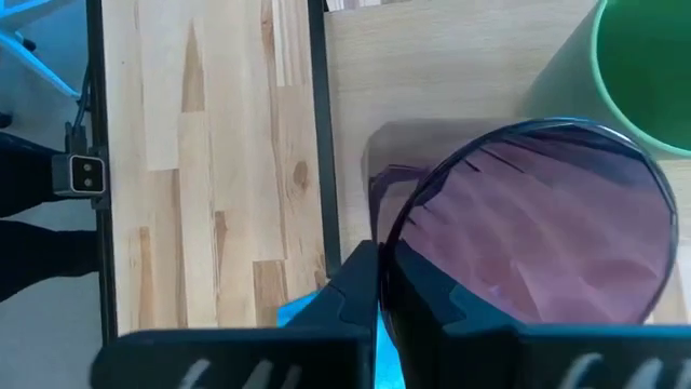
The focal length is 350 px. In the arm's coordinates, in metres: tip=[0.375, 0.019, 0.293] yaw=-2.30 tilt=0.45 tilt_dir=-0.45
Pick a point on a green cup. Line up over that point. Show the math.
Green cup: at (612, 80)
Where the gripper would land: (396, 230)
Offset right in the picture ≈ 0.135 m
Offset up in the picture ≈ 0.097 m
Picture right, in the arm's axes = (cos(yaw), sin(yaw)) = (cos(-2.30), sin(-2.30)) = (-0.666, -0.746)
Picture up, in the arm's axes = (-sin(yaw), cos(yaw)) = (0.746, -0.666)
Move = offset right * picture right + offset up * picture up = 0.135 * (-0.666, -0.746) + 0.097 * (0.746, -0.666) = (-0.018, -0.165) m
Goal = tip + move = (0.375, 0.019) + (-0.018, -0.165) = (0.357, -0.146) m
Length of the move = sqrt((-0.018)^2 + (-0.165)^2) = 0.166 m
Lined up before moving (within 0.02 m)? 0.166 >= 0.02, so no
